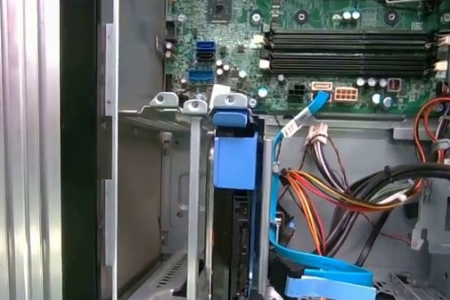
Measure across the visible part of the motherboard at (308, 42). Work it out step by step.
Real size ≈ 23.3 cm
Endpoints: (165, 39), (449, 46)
Size in the image = √((449 - 165)² + (46 - 39)²) = 284 px
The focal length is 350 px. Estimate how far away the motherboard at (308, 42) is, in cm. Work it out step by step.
Distance from the camera = focal length × real size / size in the image = 350 × 23.3 / 284 = 28.7 cm
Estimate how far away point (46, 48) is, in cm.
34.8
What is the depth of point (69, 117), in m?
0.17
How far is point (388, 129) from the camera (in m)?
0.31
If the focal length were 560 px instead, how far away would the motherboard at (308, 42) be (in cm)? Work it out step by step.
Distance from the camera = focal length × real size / size in the image = 560 × 23.3 / 284 = 45.9 cm
